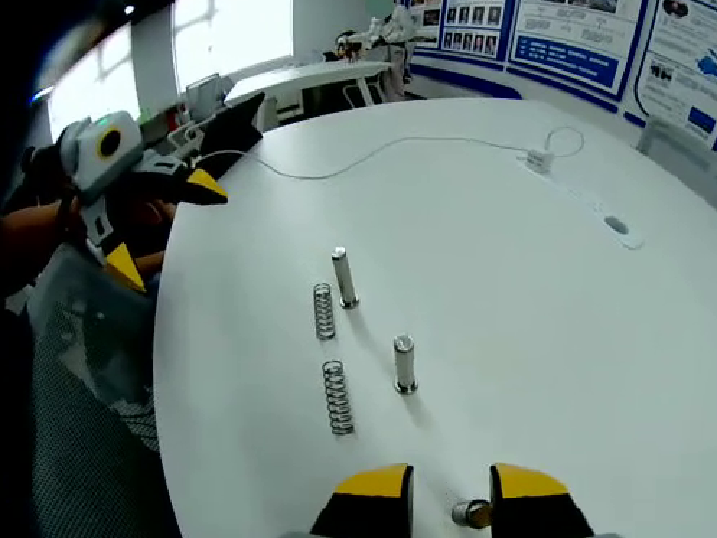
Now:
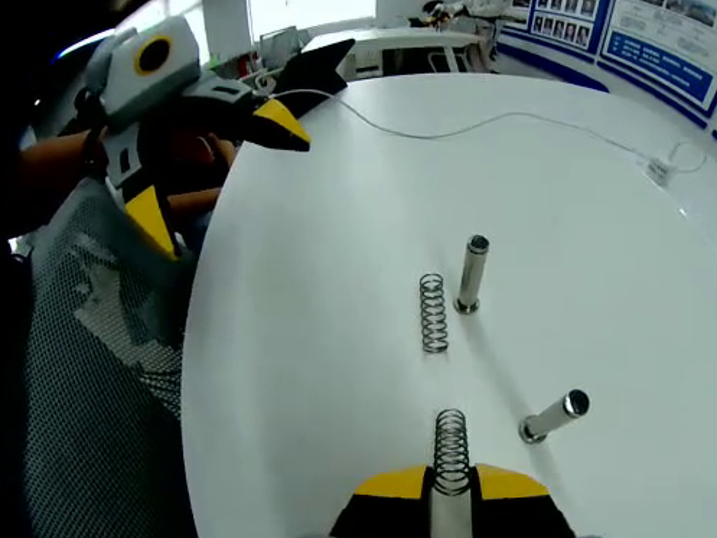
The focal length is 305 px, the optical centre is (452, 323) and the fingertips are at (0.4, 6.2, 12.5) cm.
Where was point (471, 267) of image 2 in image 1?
[338, 273]
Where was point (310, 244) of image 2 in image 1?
[239, 278]
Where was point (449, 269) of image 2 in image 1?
[336, 280]
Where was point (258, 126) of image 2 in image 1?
[190, 190]
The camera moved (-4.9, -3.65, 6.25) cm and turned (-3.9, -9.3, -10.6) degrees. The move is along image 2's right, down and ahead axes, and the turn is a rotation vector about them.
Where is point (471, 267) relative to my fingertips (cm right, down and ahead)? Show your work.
Match in image 1: (338, 273)
Lens distortion: too large to triangulate
Depth ≈ 16.3 cm
Right of the camera = (x - centre x) × depth / focal length = (471 - 452) × 16.3 / 305 = 1.0 cm
Down from the camera = (y - centre y) × depth / focal length = (267 - 323) × 16.3 / 305 = -3.0 cm
From the fingertips = (right, down, depth) - fingertips = (1.0, -3.0, 16.3) - (0.4, 6.2, 12.5) = (0.6, -9.2, 3.8) cm
Is that point where the fingertips would close? no
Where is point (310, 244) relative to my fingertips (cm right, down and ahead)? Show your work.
Match in image 1: (239, 278)
Lens distortion: too large to triangulate
Depth ≈ 22.4 cm
Right of the camera ≈ -11.5 cm
Down from the camera ≈ -6.4 cm
From the fingertips = (right, down, depth) - fingertips = (-11.5, -6.4, 22.4) - (0.4, 6.2, 12.5) = (-11.9, -12.6, 9.9) cm
Is that point where the fingertips would close? no
